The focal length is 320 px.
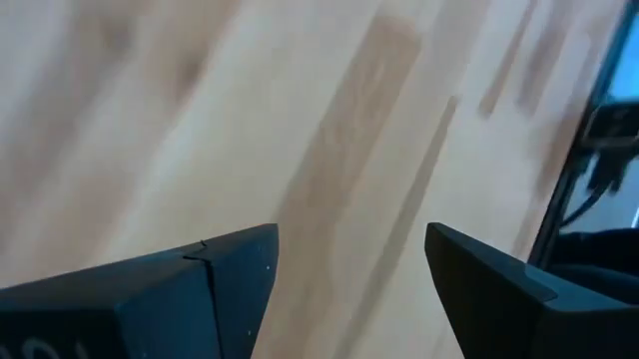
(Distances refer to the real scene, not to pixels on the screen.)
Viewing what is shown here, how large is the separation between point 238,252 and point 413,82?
0.746 feet

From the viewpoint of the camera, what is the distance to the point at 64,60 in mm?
193

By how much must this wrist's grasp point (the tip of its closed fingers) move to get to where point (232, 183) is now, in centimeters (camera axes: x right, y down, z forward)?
(-7.2, -1.8, 11.2)

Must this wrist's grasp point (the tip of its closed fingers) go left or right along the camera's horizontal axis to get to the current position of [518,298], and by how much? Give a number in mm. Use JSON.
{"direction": "right", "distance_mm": 28}

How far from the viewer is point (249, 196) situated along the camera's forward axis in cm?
22.5

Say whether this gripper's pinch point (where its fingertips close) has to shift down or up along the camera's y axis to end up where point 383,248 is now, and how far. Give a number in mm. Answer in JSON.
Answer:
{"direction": "down", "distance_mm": 33}

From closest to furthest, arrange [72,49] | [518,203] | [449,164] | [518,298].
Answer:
[518,298] < [72,49] < [449,164] < [518,203]

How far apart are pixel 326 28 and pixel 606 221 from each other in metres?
0.30

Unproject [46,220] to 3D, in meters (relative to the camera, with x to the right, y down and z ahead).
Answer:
(-0.165, 0.023, 0.191)

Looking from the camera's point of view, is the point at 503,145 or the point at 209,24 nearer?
the point at 209,24

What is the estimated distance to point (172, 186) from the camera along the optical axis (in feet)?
0.69

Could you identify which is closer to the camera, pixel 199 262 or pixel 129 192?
pixel 199 262

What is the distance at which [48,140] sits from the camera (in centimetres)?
19.1

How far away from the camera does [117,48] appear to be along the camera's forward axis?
0.20 m

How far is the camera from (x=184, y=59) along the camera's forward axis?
21.2cm

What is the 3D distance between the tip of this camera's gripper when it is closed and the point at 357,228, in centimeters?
14.2

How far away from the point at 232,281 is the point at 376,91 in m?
0.21

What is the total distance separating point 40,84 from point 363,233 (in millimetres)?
230

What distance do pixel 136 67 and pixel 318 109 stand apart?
12.2 cm

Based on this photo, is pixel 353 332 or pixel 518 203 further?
pixel 518 203

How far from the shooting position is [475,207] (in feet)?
0.92

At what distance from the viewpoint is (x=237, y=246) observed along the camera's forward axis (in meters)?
0.08

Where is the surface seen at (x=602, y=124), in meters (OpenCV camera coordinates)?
(0.259, -0.054, 0.296)

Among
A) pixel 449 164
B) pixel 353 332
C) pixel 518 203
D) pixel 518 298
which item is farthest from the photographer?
pixel 518 203

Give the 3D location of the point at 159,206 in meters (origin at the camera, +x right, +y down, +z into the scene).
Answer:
(-0.106, 0.016, 0.209)

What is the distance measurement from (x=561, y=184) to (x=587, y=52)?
135mm

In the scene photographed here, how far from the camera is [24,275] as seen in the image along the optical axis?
7.43 inches
